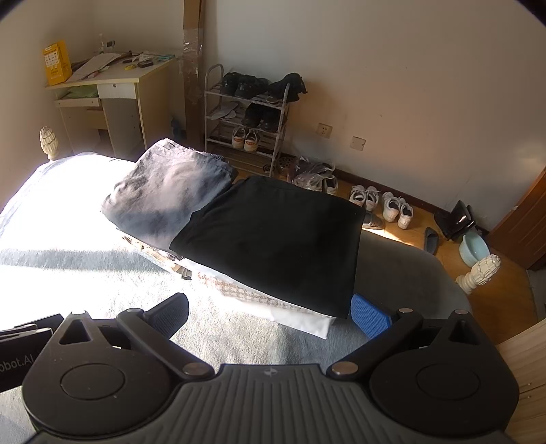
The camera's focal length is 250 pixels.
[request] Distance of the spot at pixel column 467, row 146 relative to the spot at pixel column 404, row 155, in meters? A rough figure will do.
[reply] 0.42 m
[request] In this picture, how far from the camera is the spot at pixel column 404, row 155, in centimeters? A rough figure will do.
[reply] 135 cm
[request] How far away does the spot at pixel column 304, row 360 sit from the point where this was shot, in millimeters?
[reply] 477 mm
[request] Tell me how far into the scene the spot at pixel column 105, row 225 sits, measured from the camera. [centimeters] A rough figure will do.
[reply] 60 cm
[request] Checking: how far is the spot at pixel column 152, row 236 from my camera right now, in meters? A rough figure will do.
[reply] 0.44 m
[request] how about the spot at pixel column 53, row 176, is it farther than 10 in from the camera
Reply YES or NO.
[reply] YES
